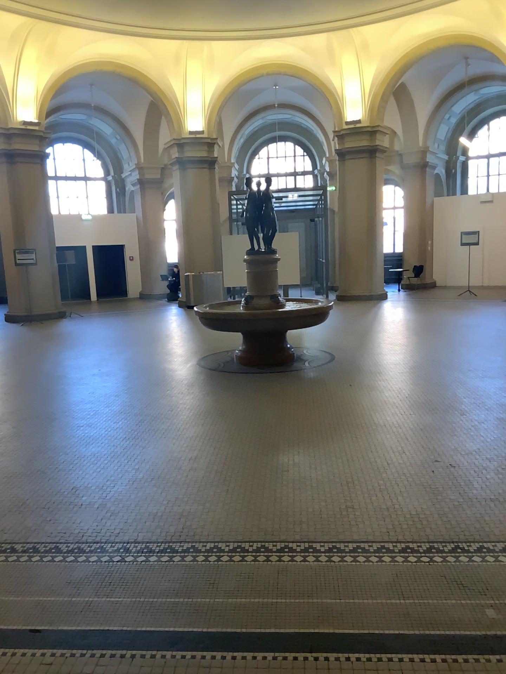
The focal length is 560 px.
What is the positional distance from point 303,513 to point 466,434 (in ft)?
6.06

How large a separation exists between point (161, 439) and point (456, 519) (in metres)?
2.46

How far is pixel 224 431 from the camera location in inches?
191

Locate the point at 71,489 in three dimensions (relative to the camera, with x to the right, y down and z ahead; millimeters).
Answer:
(-1205, 1069, 3730)

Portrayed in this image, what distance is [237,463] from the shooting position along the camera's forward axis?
4.12 metres

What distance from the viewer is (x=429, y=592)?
97.8 inches

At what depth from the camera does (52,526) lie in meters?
3.24

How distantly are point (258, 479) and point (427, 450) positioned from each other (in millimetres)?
1315

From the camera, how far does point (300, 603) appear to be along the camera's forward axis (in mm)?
2449

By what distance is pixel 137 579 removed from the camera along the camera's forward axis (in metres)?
2.68

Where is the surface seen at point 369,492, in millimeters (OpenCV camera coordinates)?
(735, 1023, 3512)

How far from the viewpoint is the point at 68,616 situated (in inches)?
95.1

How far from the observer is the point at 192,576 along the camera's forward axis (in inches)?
106

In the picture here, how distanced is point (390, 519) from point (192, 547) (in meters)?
1.11

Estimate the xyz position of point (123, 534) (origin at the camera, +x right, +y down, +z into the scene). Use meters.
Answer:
(-0.71, 1.14, 3.11)

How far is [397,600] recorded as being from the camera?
244cm
